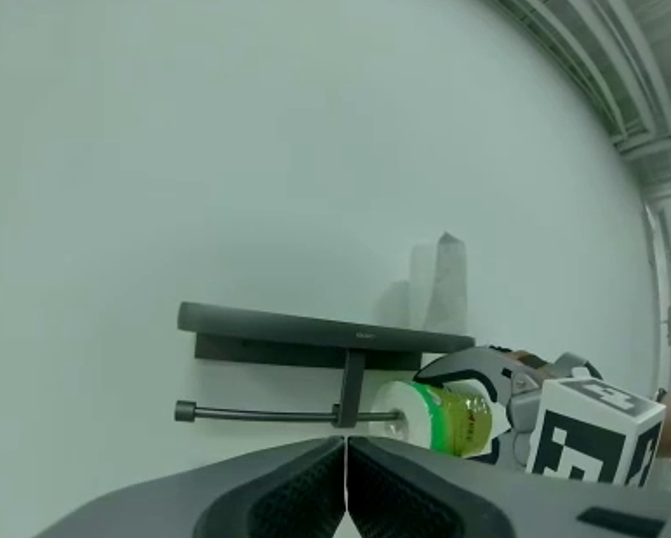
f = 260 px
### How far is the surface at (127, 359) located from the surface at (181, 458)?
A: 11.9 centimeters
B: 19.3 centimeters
A

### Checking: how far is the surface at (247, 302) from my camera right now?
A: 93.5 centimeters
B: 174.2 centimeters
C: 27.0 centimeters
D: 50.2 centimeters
C

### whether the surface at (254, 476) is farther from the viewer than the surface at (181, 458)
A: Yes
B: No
B

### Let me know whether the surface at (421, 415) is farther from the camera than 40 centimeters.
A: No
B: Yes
A

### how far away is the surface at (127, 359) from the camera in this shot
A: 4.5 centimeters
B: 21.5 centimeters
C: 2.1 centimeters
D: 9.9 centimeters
B

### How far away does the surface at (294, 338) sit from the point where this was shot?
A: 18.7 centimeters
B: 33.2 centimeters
A

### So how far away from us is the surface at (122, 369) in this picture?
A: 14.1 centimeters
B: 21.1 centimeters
B

